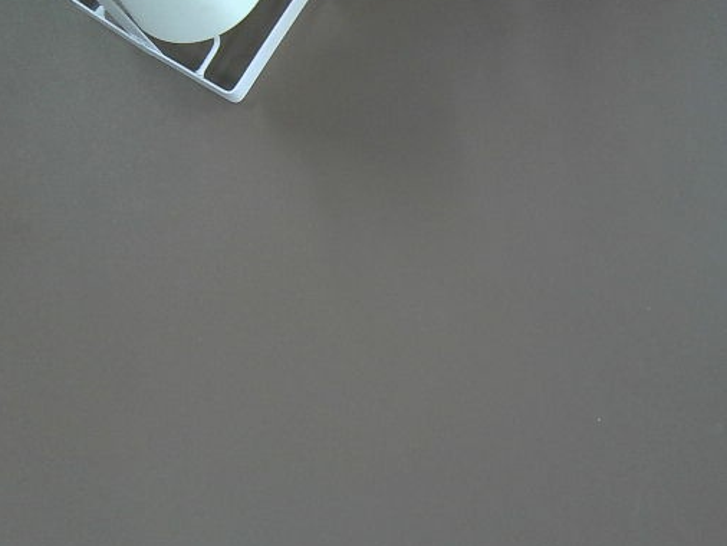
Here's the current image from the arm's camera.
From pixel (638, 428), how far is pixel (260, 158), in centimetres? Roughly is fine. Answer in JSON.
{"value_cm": 26}
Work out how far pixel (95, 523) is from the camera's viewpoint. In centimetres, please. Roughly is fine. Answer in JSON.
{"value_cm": 38}
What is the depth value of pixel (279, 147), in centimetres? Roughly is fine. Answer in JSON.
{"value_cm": 39}
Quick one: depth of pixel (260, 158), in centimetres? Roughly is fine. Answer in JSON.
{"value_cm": 40}
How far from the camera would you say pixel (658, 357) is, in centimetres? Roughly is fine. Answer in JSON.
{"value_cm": 35}
